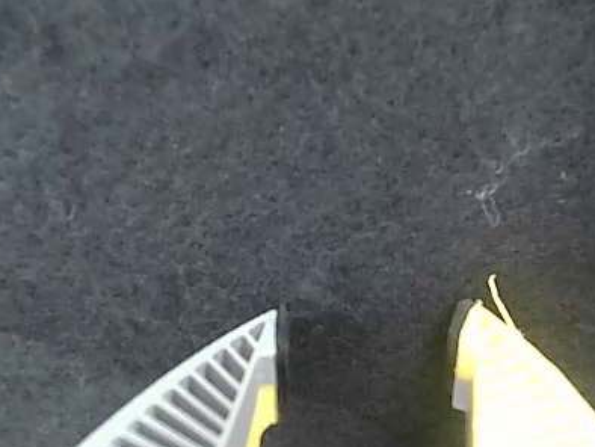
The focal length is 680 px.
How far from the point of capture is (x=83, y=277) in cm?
13.7

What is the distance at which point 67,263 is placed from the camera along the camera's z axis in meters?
0.137

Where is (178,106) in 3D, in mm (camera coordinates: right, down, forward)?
(-21, -21, 126)

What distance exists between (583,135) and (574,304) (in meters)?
0.034

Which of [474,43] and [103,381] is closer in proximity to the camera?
[474,43]

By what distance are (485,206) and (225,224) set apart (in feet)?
0.162

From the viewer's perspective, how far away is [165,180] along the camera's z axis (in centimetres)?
13.0

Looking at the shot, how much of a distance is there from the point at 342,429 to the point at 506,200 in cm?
6.0

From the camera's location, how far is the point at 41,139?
0.426ft

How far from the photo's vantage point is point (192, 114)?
4.96 inches

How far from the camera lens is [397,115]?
0.402 ft

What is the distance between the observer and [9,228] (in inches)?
5.35

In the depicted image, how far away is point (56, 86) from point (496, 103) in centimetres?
7.9

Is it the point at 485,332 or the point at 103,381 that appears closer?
the point at 485,332

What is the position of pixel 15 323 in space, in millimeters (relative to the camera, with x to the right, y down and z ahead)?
(-57, 20, 142)

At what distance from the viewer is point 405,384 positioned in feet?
0.457

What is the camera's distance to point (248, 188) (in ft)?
0.424

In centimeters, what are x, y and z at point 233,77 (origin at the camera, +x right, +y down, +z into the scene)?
(-1.1, -2.6, 12.3)

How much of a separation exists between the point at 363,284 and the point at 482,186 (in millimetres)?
30
